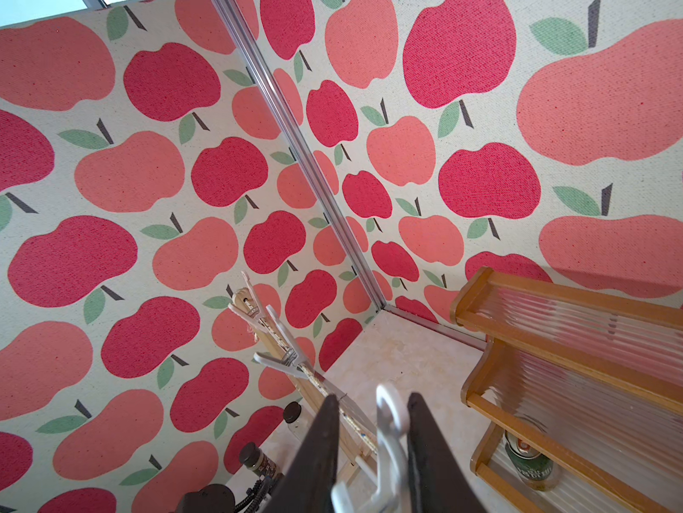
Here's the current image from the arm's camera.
> How far does the camera sit from pixel [139, 96]? Roughly is fine.
25 inches
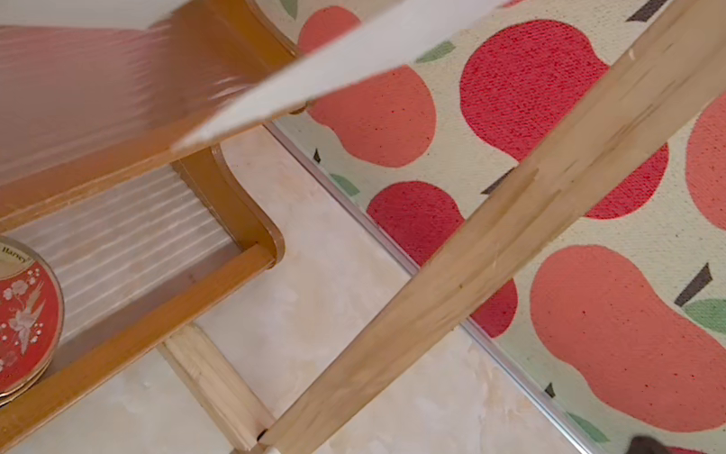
> How far does the camera sit from pixel [32, 398]? Roughly is fine.
14 inches
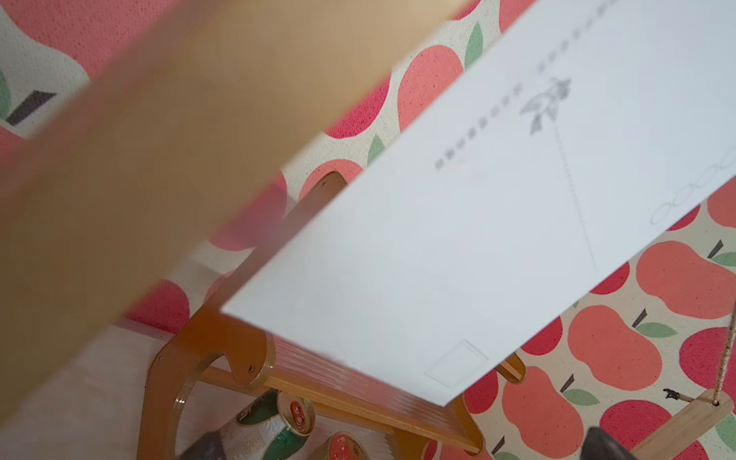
> How far does the camera sit from pixel [669, 433]? Roughly is fine.
14 inches
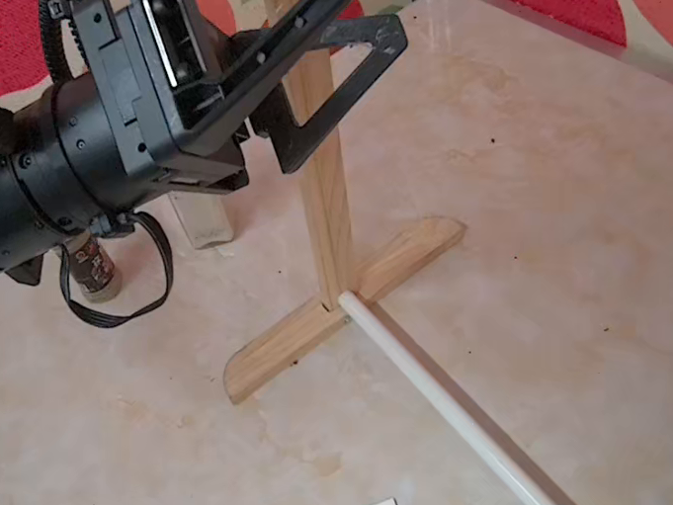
> How far does the camera sit from pixel [484, 432]? Roughly is fine.
17 inches
